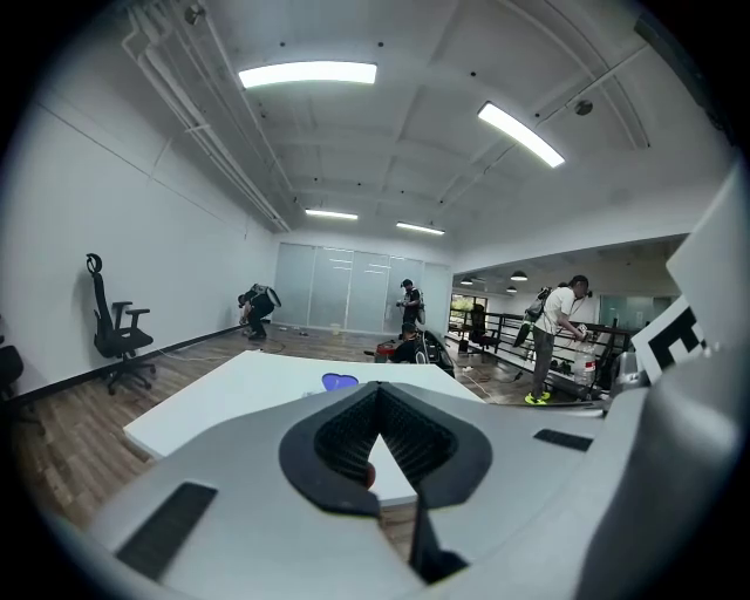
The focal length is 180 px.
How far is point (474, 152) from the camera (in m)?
2.316
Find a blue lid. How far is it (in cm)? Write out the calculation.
Location: (339, 381)
Edges: (322, 382), (358, 382)
Span in the image = 358 − 322 = 36 px
Real span ≈ 10.1 cm
Depth = focal length × real span / span in the image = 180 × 10.1 / 36 = 50.5 cm
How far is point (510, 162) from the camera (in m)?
2.213
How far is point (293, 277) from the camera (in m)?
4.602
